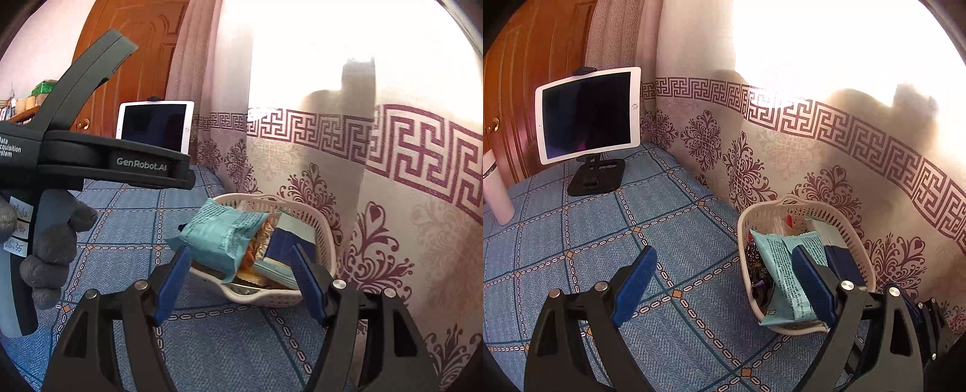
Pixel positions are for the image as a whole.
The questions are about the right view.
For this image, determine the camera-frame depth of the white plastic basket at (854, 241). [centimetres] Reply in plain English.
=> The white plastic basket at (854, 241) sits 20.1 cm from the camera.
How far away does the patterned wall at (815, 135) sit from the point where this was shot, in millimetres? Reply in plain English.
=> The patterned wall at (815, 135) lies at roughly 207 mm from the camera.
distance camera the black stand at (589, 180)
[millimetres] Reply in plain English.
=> The camera sees the black stand at (589, 180) at a depth of 325 mm.
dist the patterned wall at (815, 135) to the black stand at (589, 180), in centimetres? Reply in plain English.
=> The patterned wall at (815, 135) and the black stand at (589, 180) sit about 42.3 cm from each other.
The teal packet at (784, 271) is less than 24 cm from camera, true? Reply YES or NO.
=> YES.
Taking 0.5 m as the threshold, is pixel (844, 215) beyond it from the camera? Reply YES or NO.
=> NO.
